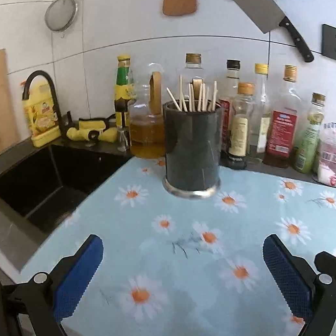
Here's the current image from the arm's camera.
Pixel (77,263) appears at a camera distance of 8 cm.
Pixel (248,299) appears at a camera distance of 19 cm.
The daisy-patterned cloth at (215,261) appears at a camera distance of 24 cm.
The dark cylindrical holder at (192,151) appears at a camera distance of 32 cm.
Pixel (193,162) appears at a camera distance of 34 cm.
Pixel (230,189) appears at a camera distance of 38 cm.
